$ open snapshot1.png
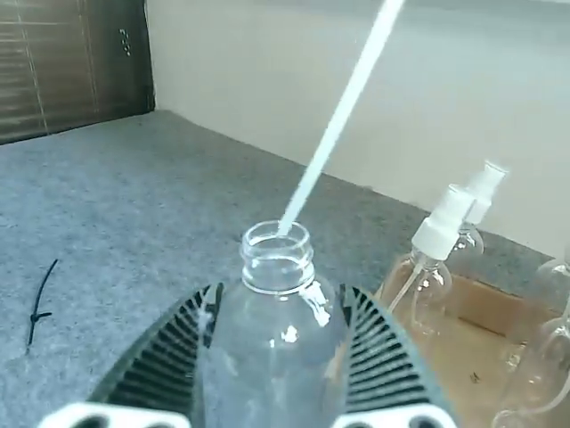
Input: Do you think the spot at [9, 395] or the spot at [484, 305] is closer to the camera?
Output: Should be the spot at [9, 395].
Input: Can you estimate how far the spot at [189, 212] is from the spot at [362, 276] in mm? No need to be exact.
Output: 210 mm or so.
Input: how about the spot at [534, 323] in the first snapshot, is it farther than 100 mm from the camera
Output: Yes
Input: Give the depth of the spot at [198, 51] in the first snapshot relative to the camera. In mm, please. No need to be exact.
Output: About 639 mm from the camera.
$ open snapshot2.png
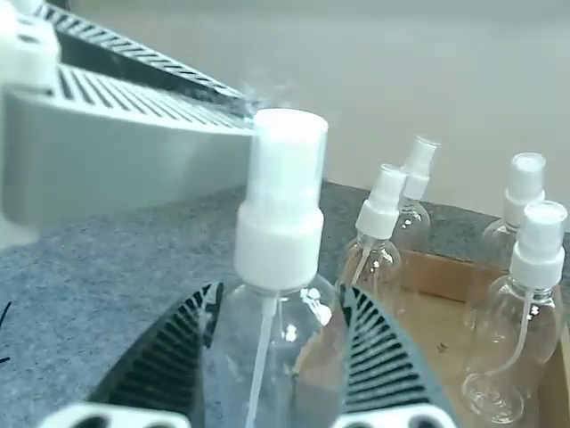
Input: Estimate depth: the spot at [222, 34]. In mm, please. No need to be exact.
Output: Maybe 526 mm.
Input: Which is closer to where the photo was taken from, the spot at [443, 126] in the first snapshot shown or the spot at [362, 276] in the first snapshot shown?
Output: The spot at [362, 276] in the first snapshot shown is nearer the lens.
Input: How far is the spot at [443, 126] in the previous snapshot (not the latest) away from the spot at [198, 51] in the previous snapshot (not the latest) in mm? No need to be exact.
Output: Just about 403 mm.
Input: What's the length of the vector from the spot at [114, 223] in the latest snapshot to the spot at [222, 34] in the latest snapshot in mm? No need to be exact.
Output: Roughly 278 mm.
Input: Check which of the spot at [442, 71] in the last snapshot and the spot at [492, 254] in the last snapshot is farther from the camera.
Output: I'd go with the spot at [442, 71] in the last snapshot.
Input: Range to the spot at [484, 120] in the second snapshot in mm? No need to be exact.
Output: Approximately 421 mm.
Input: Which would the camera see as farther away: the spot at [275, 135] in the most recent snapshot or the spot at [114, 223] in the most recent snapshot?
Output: The spot at [114, 223] in the most recent snapshot sits farther back.
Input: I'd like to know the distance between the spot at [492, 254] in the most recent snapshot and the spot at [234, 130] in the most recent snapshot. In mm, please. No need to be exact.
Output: The distance is about 248 mm.
